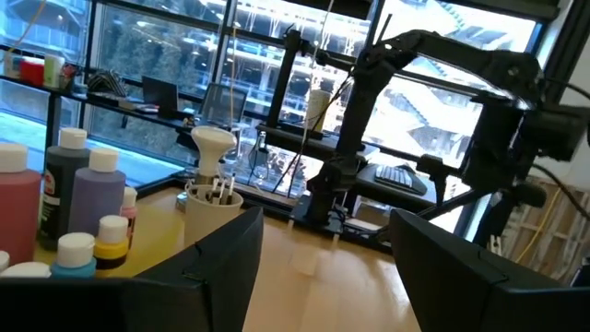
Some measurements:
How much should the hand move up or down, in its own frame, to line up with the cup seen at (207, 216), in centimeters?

down: 14.9 centimeters

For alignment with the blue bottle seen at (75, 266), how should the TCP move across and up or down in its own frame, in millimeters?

left: 210 millimeters, down: 116 millimeters

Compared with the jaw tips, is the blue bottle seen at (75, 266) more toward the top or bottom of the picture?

bottom

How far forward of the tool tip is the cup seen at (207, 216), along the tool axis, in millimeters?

272 millimeters

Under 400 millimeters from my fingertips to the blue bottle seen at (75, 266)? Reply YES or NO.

YES

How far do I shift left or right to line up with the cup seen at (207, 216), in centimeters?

left: 13.7 centimeters

